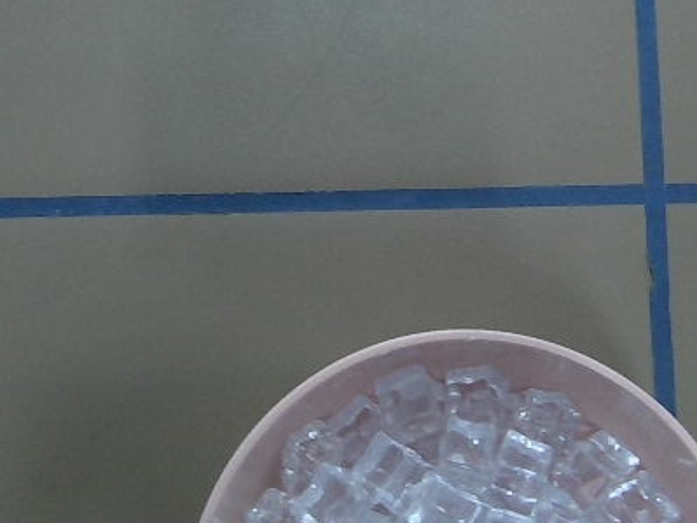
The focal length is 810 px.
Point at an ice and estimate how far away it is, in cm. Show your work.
Position in the image: (411, 397)
Edges: (381, 410), (444, 397)
Size in pixels = √((444 - 381)² + (410 - 397)²) = 64 px
Actual size ≈ 2.7 cm
Distance = focal length × actual size / size in pixels = 810 × 2.7 / 64 = 34.2 cm
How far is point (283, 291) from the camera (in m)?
0.391
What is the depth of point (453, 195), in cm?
39.4
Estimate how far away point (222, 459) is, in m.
0.382
